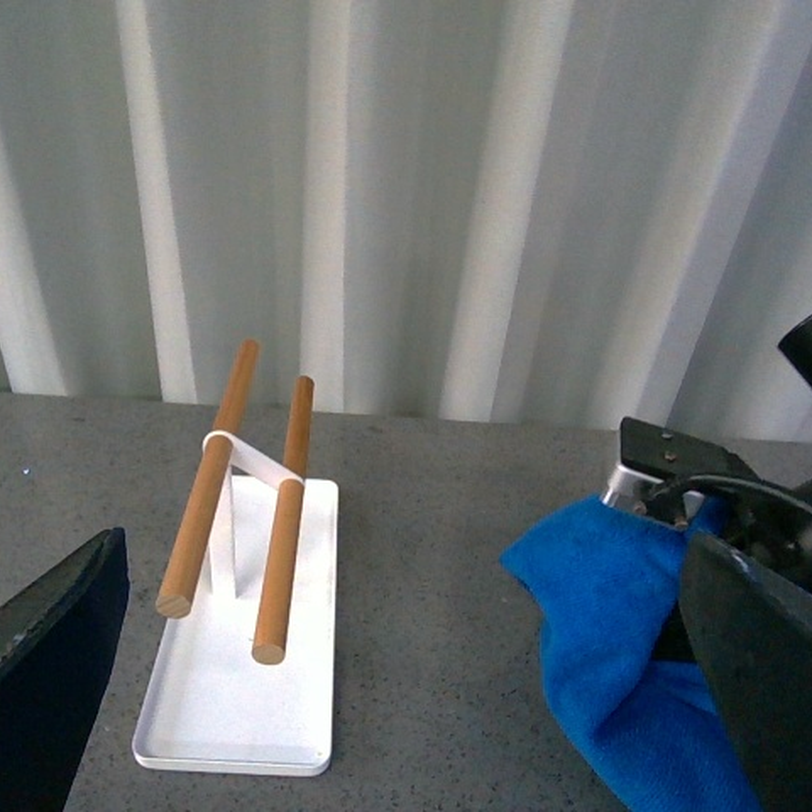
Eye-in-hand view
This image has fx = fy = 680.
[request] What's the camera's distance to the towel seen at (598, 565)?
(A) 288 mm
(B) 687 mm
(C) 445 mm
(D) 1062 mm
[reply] A
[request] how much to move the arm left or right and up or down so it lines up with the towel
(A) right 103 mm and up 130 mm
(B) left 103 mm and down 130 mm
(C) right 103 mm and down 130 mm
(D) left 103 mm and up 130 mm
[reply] C
